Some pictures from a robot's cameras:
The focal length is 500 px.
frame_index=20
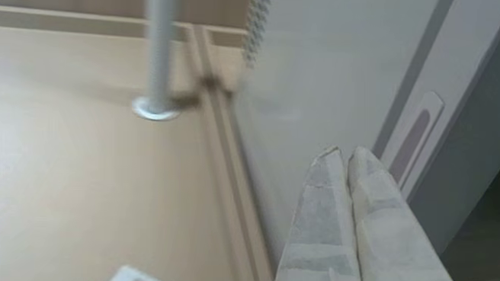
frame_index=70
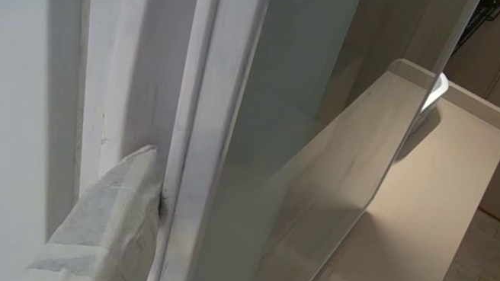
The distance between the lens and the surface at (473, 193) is 64.7 centimetres.
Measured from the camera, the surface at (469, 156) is 74.0 centimetres away.
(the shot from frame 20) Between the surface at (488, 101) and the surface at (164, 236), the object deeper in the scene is the surface at (164, 236).
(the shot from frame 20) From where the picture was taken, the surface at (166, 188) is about 60.1 centimetres away.
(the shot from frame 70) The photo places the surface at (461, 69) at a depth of 188.4 centimetres.
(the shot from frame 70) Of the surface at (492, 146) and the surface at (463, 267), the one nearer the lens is the surface at (492, 146).
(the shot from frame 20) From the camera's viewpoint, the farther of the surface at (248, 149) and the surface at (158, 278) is the surface at (248, 149).
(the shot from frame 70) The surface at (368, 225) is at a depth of 53.5 centimetres.
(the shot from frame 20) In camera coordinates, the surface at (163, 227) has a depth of 55.3 centimetres.
